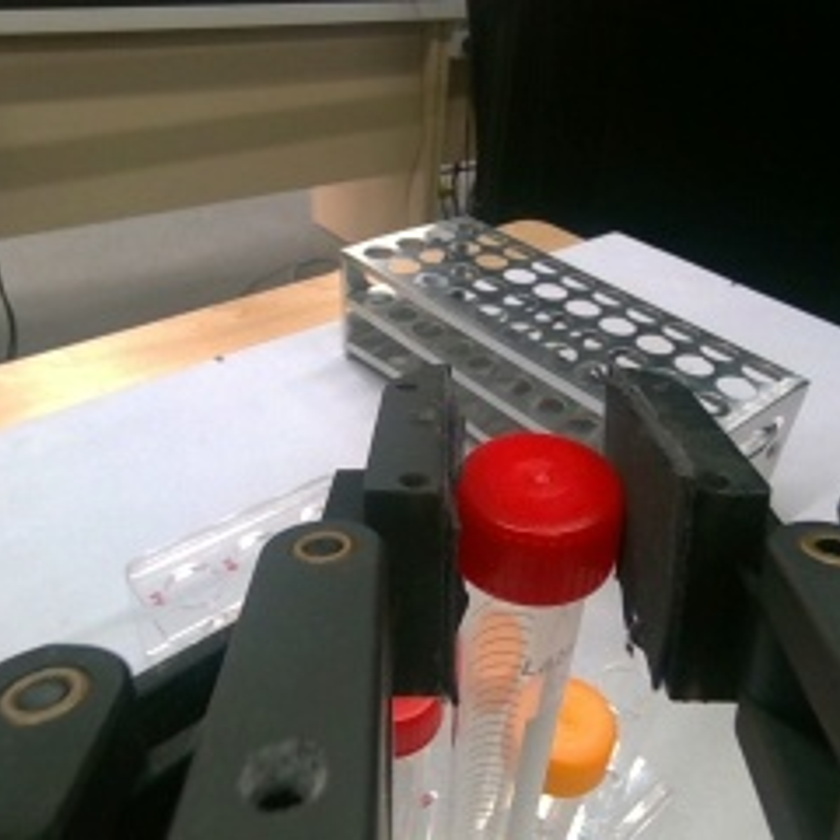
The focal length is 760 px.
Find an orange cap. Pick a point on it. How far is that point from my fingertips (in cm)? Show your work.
Where the fingertips would meet: pixel (519, 433), depth ≈ 11.2 cm
Orange cap: pixel (589, 719), depth ≈ 14.8 cm
Forward = object depth - fingertip depth = 14.8 - 11.2 = 3.6 cm
Right of the fingertips ≈ 1.7 cm
Down from the fingertips ≈ 5.6 cm
Distance = √(forward² + right² + down²) = √(3.6² + 1.7² + 5.6²) = 6.9 cm
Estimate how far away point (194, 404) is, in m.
0.434
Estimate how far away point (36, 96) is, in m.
1.350
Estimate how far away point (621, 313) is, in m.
0.403
